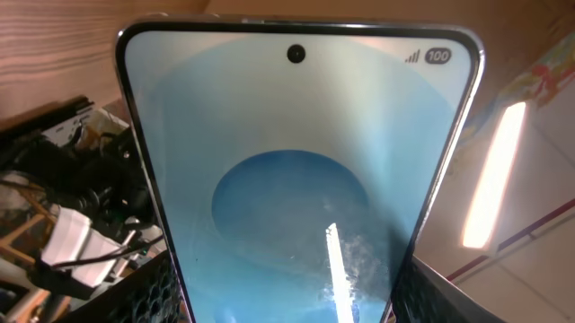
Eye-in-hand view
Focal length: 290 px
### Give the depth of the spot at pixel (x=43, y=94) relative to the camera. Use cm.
around 42.4 cm

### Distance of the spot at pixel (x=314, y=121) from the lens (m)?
around 0.061 m

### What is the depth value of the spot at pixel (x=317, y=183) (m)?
around 0.069 m

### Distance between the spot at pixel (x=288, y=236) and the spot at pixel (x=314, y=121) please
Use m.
around 0.033 m

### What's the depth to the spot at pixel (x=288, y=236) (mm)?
around 77 mm

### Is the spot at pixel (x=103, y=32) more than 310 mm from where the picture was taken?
yes

